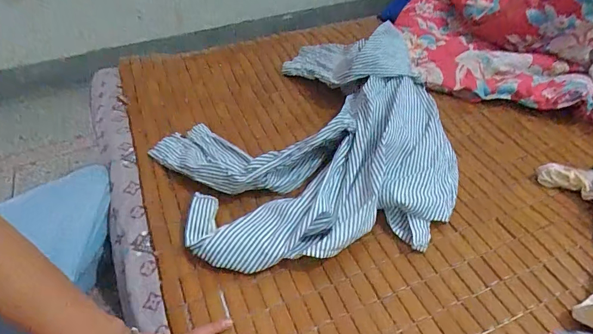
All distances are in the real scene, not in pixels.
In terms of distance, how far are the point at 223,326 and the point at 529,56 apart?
795 millimetres

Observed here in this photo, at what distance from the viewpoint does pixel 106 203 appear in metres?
0.57

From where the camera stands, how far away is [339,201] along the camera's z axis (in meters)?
0.54

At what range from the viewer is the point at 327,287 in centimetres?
48.9

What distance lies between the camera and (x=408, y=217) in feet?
1.76

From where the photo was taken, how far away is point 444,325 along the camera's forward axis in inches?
18.03

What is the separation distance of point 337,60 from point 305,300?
20.50 inches

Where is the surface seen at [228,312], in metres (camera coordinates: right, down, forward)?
(-0.079, 0.171, 0.458)

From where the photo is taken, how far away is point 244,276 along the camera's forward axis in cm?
49.6

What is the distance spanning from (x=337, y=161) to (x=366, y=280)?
0.18 metres

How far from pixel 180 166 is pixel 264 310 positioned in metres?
0.26

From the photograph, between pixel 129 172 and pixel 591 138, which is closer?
pixel 129 172

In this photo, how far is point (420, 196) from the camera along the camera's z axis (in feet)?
1.80

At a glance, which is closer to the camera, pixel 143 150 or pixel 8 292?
pixel 8 292

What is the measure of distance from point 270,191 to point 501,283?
13.19 inches

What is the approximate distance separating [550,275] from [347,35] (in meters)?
0.82

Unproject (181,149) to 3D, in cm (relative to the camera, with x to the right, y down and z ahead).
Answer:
(-18.4, -2.8, 62.4)

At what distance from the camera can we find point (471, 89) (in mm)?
778

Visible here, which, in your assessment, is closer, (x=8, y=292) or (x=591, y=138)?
(x=8, y=292)

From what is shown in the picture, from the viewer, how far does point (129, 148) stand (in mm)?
635

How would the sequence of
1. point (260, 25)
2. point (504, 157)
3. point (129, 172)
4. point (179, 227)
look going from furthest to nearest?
point (260, 25) > point (504, 157) > point (129, 172) > point (179, 227)

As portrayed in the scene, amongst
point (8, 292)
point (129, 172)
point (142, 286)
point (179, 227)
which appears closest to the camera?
point (8, 292)

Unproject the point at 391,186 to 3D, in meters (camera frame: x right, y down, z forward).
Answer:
(0.133, 0.028, 0.545)
